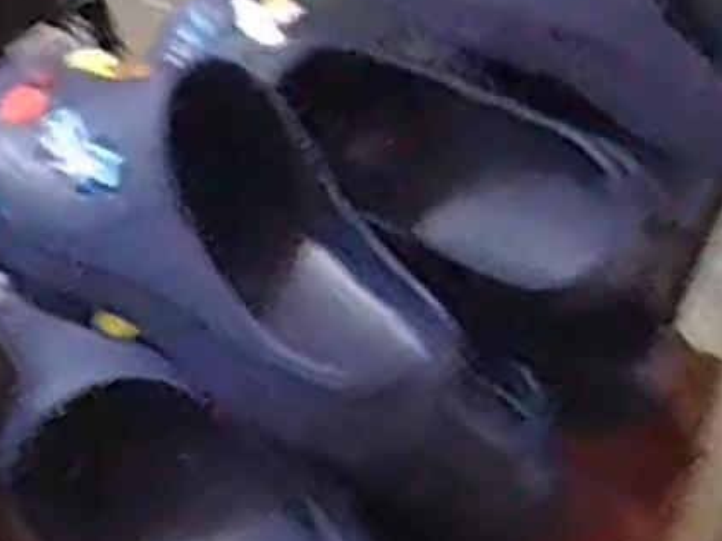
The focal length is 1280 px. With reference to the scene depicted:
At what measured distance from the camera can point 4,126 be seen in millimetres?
595

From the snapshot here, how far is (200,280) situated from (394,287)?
3.30 inches

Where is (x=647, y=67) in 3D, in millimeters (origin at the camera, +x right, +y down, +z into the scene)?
(134, -96, 605)

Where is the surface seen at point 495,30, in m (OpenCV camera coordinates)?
(0.066, -0.119, 0.628)

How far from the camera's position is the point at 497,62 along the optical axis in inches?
24.91

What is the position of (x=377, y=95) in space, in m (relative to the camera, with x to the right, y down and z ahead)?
(0.008, -0.089, 0.644)

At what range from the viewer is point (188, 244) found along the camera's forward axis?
52.9 centimetres

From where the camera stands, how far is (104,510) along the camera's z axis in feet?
1.82

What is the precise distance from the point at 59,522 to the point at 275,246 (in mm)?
153

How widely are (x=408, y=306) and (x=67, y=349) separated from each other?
15.4cm

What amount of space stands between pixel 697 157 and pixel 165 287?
264mm

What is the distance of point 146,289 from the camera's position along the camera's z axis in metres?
0.55

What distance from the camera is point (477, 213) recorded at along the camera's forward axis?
0.66m

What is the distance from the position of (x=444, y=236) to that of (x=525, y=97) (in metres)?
0.08

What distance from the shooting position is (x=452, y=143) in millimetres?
643

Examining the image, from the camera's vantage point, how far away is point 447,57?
646 mm

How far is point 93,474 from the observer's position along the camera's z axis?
0.55 metres

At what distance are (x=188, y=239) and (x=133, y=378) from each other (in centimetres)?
7.0
